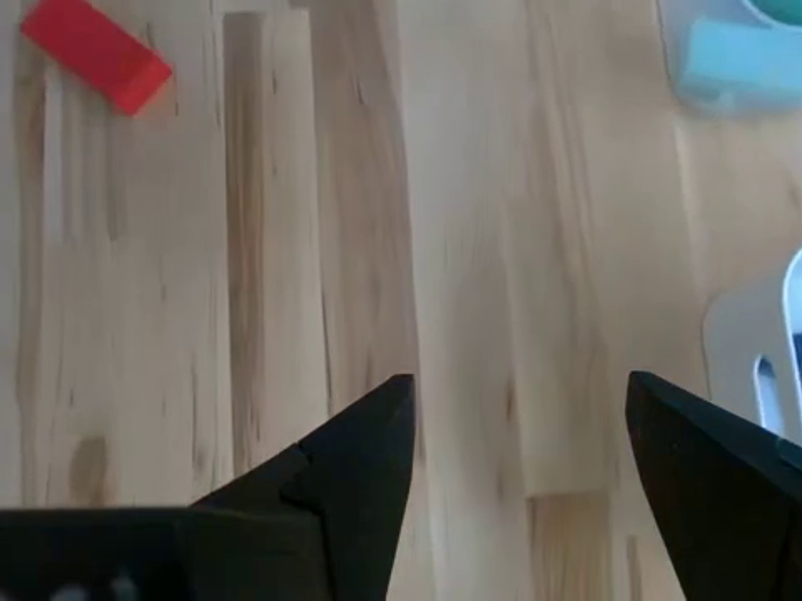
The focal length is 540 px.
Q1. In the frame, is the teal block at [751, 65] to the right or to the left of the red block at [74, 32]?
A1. Right.

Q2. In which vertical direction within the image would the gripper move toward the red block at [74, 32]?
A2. Up.

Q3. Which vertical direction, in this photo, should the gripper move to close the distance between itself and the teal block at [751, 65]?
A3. Up.

